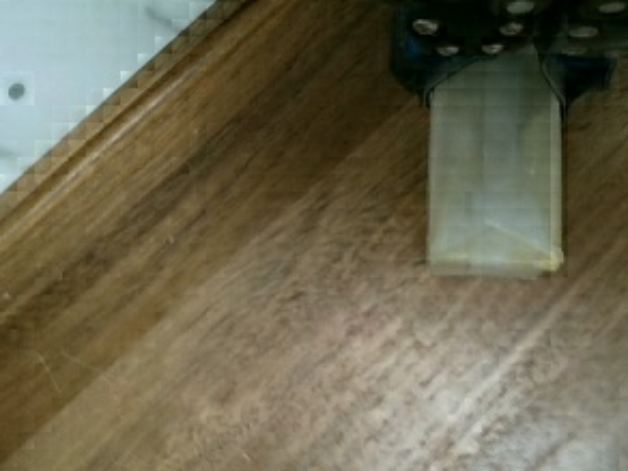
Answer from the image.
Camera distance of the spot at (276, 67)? 21.0 cm
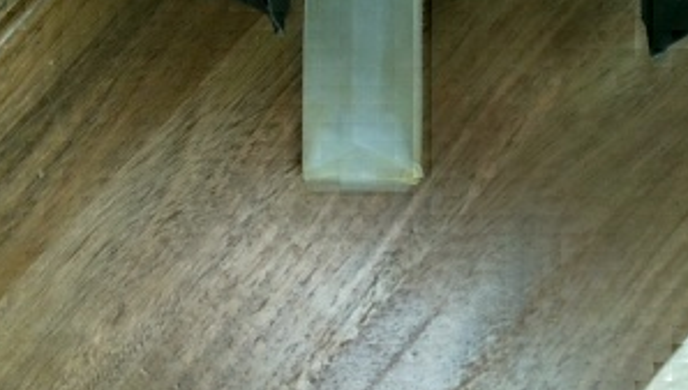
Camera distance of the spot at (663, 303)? 21.5 cm
